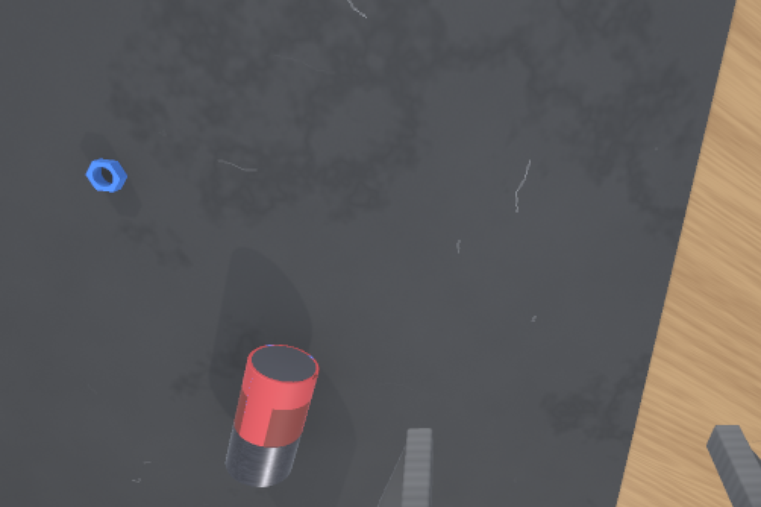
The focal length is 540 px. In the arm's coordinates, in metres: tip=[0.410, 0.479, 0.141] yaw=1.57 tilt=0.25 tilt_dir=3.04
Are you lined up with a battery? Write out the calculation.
Battery: at (270, 415)
Where the gripper would land: (526, 305)
Error right in the image ≈ -0.096 m
Error up in the image ≈ -0.030 m
Image right, in the arm's axes = (cos(yaw), sin(yaw)) = (cos(1.57), sin(1.57)) = (0.001, 1.000)
Image up, in the arm's axes = (-sin(yaw), cos(yaw)) = (-1.000, 0.001)
Move = error right × image right + error up × image up = -0.096 × (0.001, 1.000) + (-0.030) × (-1.000, 0.001) = (0.030, -0.096) m
Target = tip + move = (0.410, 0.479) + (0.030, -0.096) = (0.440, 0.383) m
Length of the move = √(0.030² + (-0.096)²) = 0.101 m
Lined up (within 0.02 m)? 0.101 ≥ 0.02, so no
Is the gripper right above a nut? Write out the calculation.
Nut: at (99, 179)
Where the gripper would land: (526, 305)
Error right in the image ≈ -0.148 m
Error up in the image ≈ 0.052 m
Image right, in the arm's axes = (cos(yaw), sin(yaw)) = (cos(1.57), sin(1.57)) = (0.001, 1.000)
Image up, in the arm's axes = (-sin(yaw), cos(yaw)) = (-1.000, 0.001)
Move = error right × image right + error up × image up = -0.148 × (0.001, 1.000) + 0.052 × (-1.000, 0.001) = (-0.052, -0.148) m
Target = tip + move = (0.410, 0.479) + (-0.052, -0.148) = (0.358, 0.331) m
Length of the move = √((-0.052)² + (-0.148)²) = 0.157 m
Lined up (within 0.02 m)? 0.157 ≥ 0.02, so no
